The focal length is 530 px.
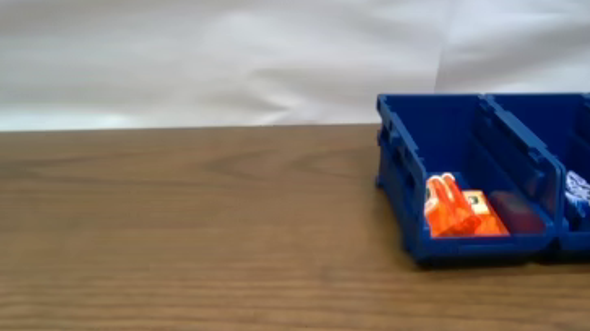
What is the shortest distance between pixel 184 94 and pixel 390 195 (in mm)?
264

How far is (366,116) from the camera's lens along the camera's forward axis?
1.985 feet

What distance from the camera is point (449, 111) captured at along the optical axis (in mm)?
473

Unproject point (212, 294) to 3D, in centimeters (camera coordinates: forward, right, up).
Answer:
(36.1, -5.8, -9.0)

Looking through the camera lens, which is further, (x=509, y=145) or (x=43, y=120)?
(x=43, y=120)

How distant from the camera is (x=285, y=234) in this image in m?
0.426

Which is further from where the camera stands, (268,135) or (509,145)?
(268,135)

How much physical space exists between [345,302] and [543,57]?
0.397 meters

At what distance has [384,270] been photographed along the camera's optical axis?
386 millimetres

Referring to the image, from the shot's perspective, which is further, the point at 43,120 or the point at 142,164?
the point at 43,120

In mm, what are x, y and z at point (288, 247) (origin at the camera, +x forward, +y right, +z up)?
(410, -5, -65)

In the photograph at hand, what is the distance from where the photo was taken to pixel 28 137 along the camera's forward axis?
1.920 ft

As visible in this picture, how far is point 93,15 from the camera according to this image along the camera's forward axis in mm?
541

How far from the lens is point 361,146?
56.8 centimetres

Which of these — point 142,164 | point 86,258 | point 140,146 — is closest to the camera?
point 86,258

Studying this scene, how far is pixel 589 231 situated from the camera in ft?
1.225

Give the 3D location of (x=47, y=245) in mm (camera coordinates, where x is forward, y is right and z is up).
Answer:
(407, -194, -63)

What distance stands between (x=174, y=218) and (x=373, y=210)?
0.170m

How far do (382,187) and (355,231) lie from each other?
77 mm

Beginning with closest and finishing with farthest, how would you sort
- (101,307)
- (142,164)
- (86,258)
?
(101,307) < (86,258) < (142,164)

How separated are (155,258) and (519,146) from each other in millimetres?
289

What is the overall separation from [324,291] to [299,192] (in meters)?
0.137

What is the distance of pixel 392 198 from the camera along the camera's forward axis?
1.445 feet
